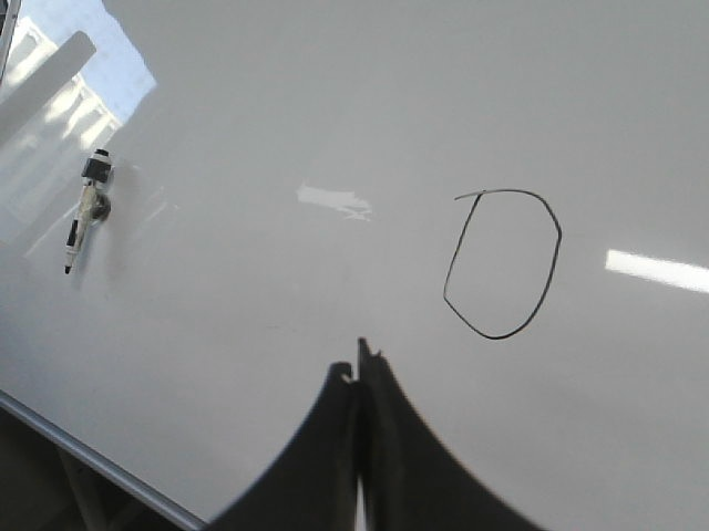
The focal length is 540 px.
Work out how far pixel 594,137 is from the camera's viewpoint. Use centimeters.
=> 38.9
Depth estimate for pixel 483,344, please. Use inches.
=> 16.0
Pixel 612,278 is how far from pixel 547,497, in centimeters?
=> 15.5
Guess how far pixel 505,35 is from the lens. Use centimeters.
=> 42.6
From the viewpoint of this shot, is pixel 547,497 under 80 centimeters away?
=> Yes
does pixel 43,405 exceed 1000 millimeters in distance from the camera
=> No
